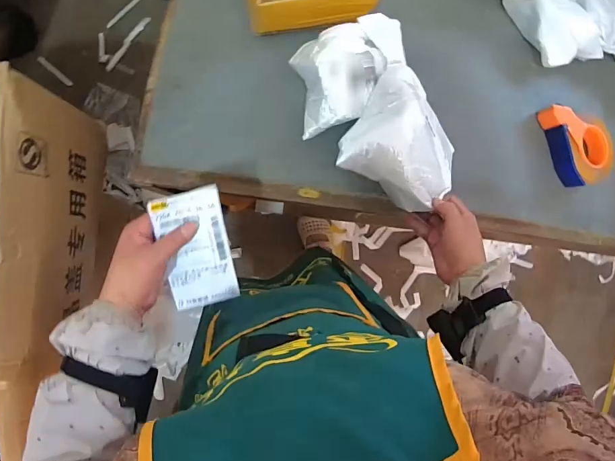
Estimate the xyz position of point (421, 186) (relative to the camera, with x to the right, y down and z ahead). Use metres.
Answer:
(0.145, -0.056, 0.509)

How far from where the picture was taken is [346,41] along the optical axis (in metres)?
0.519

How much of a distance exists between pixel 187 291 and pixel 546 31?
70.1cm

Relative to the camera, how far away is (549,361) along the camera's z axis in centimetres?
36.4

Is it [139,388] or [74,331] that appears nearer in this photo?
[74,331]

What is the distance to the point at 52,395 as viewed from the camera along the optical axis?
0.303m

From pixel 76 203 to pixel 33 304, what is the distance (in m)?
0.194

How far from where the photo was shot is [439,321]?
1.620ft

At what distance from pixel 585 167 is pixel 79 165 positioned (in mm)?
866

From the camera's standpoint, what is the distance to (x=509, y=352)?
1.296ft

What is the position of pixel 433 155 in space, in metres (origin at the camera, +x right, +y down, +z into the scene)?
(0.162, -0.096, 0.508)

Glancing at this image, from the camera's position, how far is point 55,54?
128.1cm

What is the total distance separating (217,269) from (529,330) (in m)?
0.353

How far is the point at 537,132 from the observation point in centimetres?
64.9

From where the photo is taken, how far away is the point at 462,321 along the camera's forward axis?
0.469 meters

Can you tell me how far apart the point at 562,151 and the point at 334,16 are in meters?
0.459

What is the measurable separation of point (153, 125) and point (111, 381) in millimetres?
385

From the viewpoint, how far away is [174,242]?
0.415m

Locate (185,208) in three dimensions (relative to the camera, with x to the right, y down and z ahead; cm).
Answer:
(-13.0, -2.3, 42.7)
